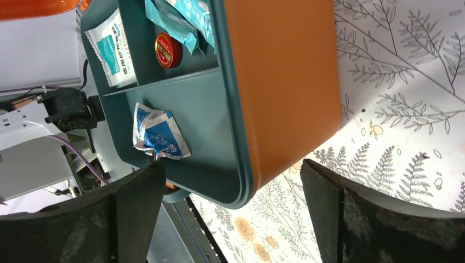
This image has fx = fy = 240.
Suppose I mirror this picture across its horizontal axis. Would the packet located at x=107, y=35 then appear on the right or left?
left

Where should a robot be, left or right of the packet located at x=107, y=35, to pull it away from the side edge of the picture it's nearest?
right

